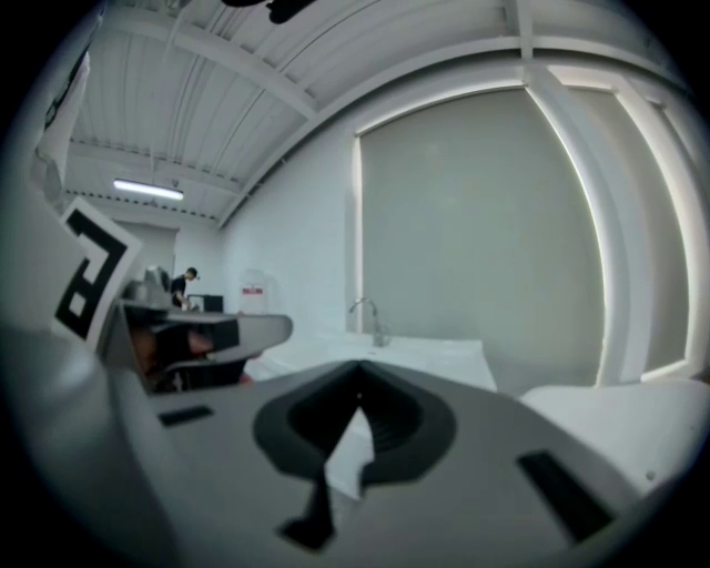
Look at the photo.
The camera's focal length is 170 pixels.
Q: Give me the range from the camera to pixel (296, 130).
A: Approximately 51.7 in.
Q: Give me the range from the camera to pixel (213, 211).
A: Approximately 117.2 in.
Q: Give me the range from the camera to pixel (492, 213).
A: Approximately 28.4 in.
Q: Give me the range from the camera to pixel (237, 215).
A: Approximately 104.6 in.
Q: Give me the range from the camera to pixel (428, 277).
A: Approximately 36.3 in.
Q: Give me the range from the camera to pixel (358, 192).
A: Approximately 48.2 in.
